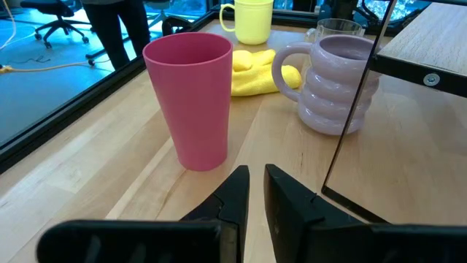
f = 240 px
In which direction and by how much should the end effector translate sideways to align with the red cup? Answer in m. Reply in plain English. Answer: Just about 0.047 m left.
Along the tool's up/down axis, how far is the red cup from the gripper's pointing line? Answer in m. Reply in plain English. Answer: Roughly 0.017 m up.
